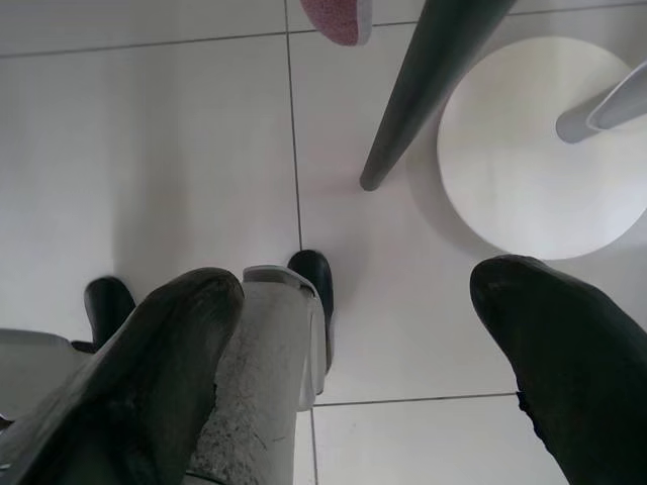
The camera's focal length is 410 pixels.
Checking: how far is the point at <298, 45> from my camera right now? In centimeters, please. Around 64.4 cm.
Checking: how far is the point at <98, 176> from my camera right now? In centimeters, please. Around 63.8 cm.
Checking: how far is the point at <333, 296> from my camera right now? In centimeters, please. Around 63.3 cm.
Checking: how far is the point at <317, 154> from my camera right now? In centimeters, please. Around 63.9 cm.
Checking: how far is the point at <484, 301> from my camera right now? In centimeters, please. Around 9.7 cm.
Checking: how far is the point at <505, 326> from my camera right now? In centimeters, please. Around 9.0 cm.
